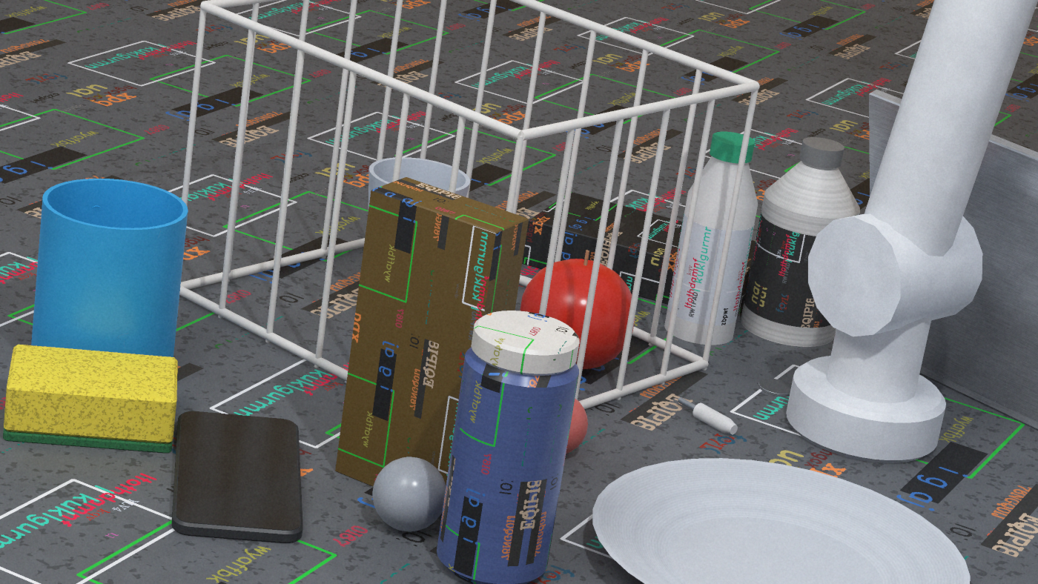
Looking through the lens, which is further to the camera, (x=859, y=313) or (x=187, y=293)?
(x=187, y=293)

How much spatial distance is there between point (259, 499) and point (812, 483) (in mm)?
347

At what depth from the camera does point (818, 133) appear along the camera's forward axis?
7.577 feet

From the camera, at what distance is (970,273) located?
1.628 m

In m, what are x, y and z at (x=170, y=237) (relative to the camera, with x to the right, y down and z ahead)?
(-0.215, -0.034, 1.545)

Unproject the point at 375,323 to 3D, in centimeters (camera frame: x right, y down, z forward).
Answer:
(-8.4, 1.8, 146.4)

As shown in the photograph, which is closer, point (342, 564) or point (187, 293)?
point (342, 564)

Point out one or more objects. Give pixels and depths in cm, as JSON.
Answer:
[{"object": "bottle", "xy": [713, 244], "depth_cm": 175.6}, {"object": "coin", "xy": [775, 387], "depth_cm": 172.4}]

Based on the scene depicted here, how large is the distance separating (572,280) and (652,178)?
102mm

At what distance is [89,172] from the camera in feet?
6.348

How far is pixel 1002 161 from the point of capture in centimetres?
163.4

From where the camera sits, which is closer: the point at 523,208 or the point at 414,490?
the point at 414,490

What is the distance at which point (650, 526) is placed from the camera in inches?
58.22

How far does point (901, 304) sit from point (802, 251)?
20.1 cm

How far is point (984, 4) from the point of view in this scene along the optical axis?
59.91 inches

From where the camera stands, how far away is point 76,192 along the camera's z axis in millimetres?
1592

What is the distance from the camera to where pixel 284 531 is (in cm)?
141.0

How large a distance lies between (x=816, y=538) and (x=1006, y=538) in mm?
132
